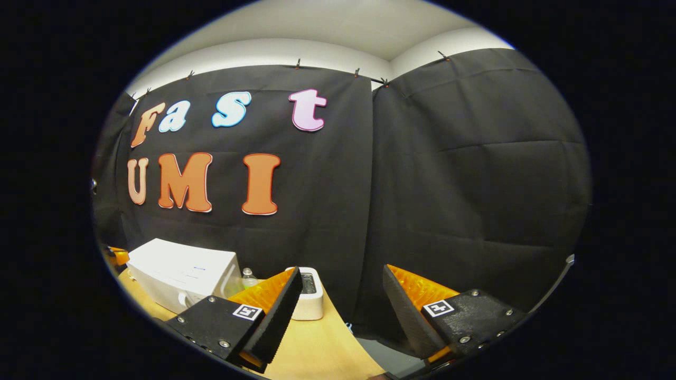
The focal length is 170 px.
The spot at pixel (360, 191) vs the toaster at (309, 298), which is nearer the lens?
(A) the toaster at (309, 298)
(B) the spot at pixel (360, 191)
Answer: (A) the toaster at (309, 298)
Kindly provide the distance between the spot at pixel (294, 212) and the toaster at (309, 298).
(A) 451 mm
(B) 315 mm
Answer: (A) 451 mm
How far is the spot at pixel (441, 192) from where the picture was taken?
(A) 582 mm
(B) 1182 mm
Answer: (A) 582 mm
